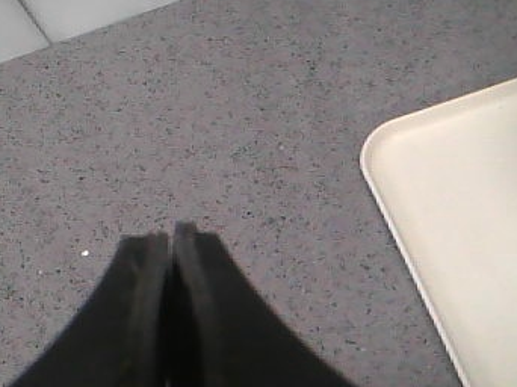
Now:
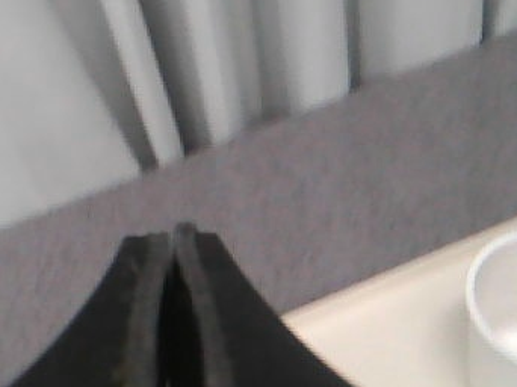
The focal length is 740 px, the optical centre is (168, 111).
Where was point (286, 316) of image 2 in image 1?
[394, 118]
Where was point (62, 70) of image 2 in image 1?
out of view
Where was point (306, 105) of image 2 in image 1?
out of view
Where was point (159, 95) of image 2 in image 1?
out of view
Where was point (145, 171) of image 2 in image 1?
out of view
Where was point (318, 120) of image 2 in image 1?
out of view
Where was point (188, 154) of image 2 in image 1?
out of view
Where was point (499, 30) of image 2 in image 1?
out of view
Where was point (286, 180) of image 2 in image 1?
out of view
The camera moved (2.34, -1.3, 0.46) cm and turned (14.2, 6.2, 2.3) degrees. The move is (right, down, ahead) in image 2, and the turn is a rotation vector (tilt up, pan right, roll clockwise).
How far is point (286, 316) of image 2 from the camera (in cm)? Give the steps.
In image 1: (394, 118)
Lens distortion: small
Without the rotation = (394, 118) rotated by (-14.2, -6.2, -2.3) degrees = (318, 295)
Disparity in x = 318 − 286 = 32 px
Pixels from centre = 318 − 168 = 150 px
Depth = (focal length × move right − pixels from centre × move ahead) / disparity = (740 × 2.34 − 150 × 0.46) / 32 = (1731.6 − 69) / 32 = 1662.6 / 32 = 52.0 cm
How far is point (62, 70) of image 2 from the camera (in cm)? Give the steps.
In image 1: out of view, so can't triangulate
Depth ≈ 60.1 cm
